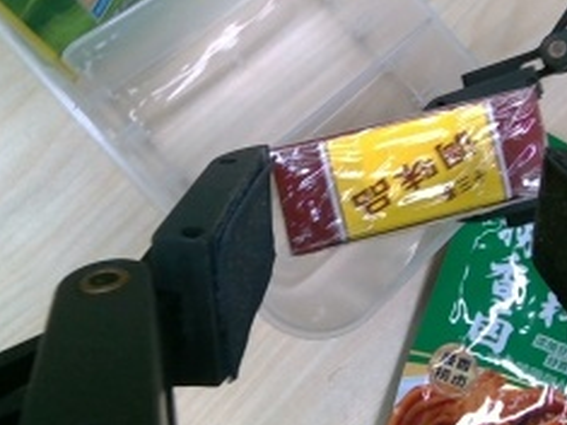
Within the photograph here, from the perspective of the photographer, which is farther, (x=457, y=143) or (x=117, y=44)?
(x=117, y=44)

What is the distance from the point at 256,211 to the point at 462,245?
0.625 ft

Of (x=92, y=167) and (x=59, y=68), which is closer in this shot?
(x=59, y=68)

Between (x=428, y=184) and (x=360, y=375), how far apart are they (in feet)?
0.478

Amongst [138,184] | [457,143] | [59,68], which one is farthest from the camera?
[59,68]

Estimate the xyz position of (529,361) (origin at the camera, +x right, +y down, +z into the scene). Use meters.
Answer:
(0.128, 0.078, 0.258)

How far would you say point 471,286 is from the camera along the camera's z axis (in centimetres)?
26.0

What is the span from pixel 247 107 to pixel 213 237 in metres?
0.195

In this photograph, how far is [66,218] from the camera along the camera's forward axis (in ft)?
0.839

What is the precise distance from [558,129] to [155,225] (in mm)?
227

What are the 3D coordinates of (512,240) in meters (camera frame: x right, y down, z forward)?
(0.121, 0.015, 0.263)

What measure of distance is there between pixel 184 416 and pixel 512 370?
16.2cm

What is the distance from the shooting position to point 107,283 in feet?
0.255

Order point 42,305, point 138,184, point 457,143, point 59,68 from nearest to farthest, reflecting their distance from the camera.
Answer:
point 457,143 → point 138,184 → point 59,68 → point 42,305

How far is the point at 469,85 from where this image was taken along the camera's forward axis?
0.544 ft

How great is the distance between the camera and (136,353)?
6.4 cm

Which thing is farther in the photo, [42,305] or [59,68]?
[42,305]

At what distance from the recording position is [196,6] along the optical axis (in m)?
0.237

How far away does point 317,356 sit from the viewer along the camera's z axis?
0.259 metres

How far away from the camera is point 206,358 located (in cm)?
8.3

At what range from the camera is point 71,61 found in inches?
8.05

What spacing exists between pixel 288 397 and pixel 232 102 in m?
0.146

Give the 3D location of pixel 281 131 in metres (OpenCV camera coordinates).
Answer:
(0.000, -0.041, 0.267)
